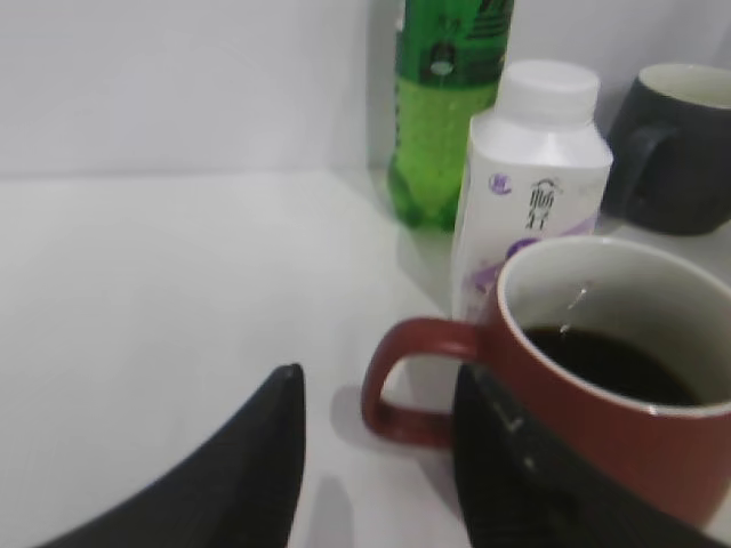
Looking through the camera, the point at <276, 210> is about 0.36 metres away.
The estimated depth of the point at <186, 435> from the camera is 0.22 metres.
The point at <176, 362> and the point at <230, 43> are 0.20 metres apart.
